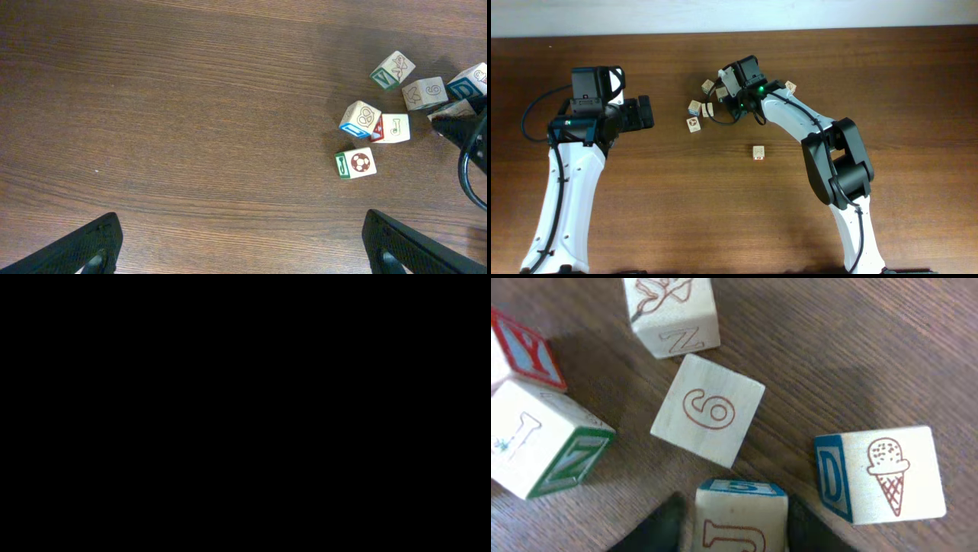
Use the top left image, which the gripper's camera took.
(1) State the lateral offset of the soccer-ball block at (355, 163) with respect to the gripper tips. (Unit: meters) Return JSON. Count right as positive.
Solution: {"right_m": 0.124}
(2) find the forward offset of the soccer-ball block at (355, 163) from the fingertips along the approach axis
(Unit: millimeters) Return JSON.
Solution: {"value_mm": 161}
